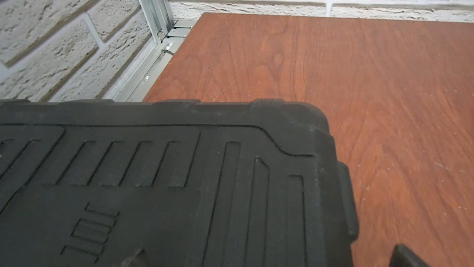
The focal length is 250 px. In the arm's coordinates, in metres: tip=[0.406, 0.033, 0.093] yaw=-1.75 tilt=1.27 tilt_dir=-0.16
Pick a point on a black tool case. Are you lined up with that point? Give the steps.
Black tool case: pixel (59, 186)
Going straight down, the gripper lands at: (273, 260)
Gap right in the image ~ -0.114 m
Gap up in the image ~ 0.035 m
Image right, in the arm's axes = (cos(yaw), sin(yaw)) = (cos(-1.75), sin(-1.75)) = (-0.178, -0.984)
Image up, in the arm's axes = (-sin(yaw), cos(yaw)) = (0.984, -0.178)
Move = gap right * image right + gap up * image up = -0.114 * (-0.178, -0.984) + 0.035 * (0.984, -0.178) = (0.055, 0.106) m
Target = tip + move = (0.406, 0.033) + (0.055, 0.106) = (0.461, 0.139) m
Distance to move = sqrt(0.055**2 + 0.106**2) = 0.119 m
Lined up (within 0.02 m)? 0.119 >= 0.02, so no
